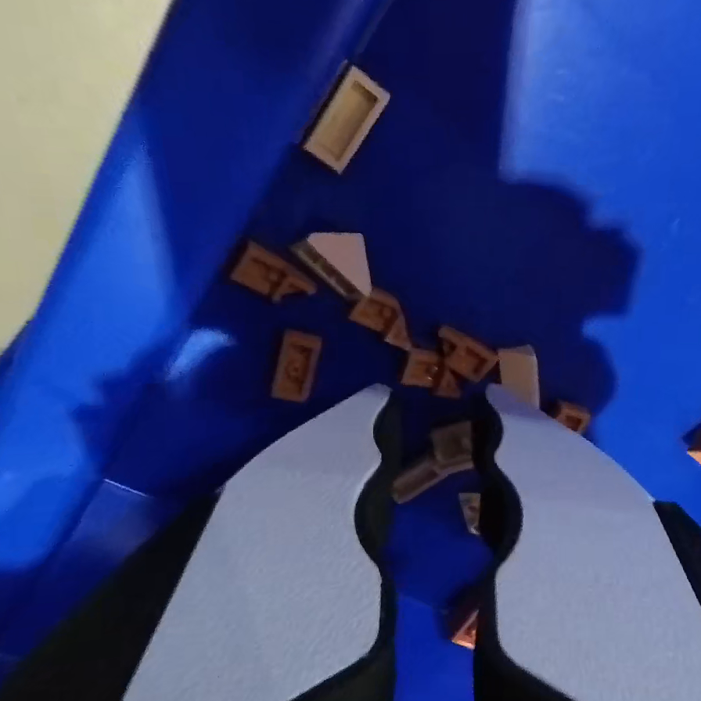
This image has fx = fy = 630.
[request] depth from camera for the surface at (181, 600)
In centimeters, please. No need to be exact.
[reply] The surface at (181, 600) sits about 8 cm away.
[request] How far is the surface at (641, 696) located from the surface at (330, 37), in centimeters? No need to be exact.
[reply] The distance is about 8 cm.
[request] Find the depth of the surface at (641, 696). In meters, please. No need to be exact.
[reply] Roughly 0.06 m.
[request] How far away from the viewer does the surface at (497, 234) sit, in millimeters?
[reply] Close to 129 mm.
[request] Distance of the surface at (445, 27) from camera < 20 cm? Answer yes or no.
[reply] Yes.
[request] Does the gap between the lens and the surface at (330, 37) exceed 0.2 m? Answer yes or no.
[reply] No.
